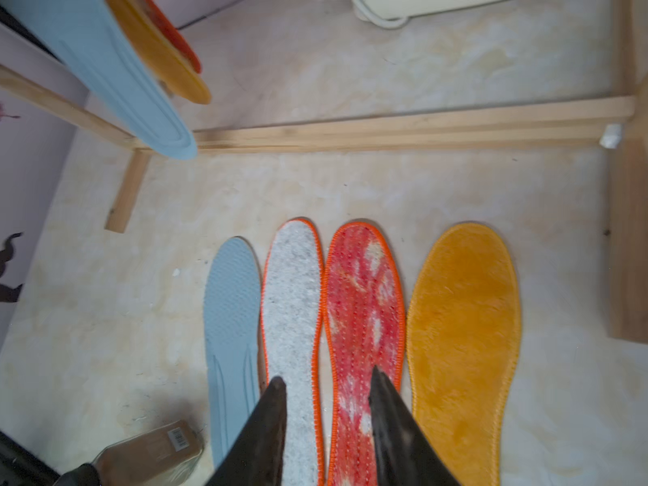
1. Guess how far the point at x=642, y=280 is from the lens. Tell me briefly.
Depth: 16.4 centimetres.
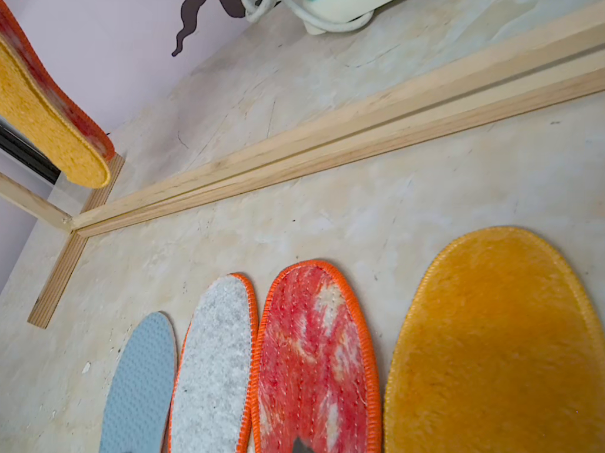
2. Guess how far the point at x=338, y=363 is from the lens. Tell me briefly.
Depth: 21.5 centimetres.
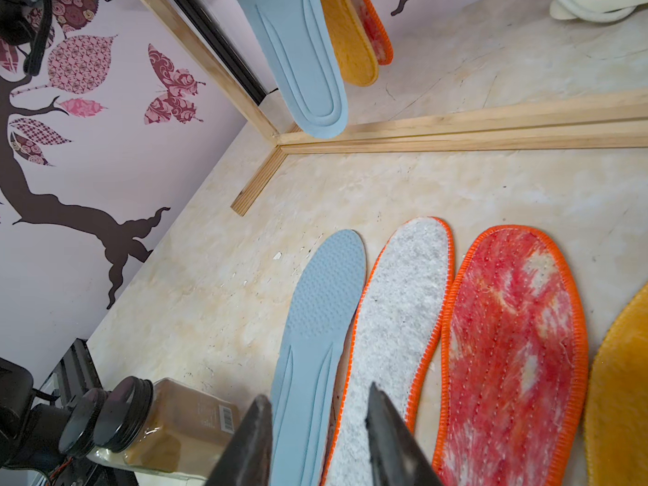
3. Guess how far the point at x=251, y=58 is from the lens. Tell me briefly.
Depth: 82.9 centimetres.
